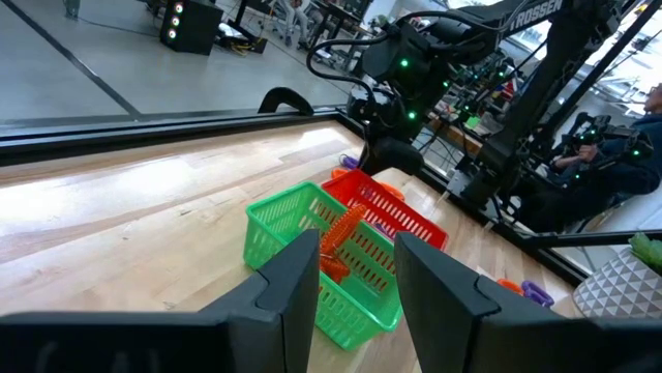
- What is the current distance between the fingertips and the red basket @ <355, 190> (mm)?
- 356mm in a straight line.
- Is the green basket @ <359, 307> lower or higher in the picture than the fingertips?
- In the picture, the green basket @ <359, 307> appears lower than the fingertips.
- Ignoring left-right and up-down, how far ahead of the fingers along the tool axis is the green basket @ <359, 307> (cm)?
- 10.8cm.
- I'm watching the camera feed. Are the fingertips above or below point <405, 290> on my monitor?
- In the picture, the fingertips are above point <405, 290>.
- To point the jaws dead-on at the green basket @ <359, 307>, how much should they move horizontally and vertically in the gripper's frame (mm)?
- Move the gripper 9mm to the right and 111mm down.
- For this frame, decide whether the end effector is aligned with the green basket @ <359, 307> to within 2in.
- no
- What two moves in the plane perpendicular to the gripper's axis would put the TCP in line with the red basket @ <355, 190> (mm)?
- To center the red basket @ <355, 190> on the tool axis, the gripper moves 18mm to the right and 103mm down.
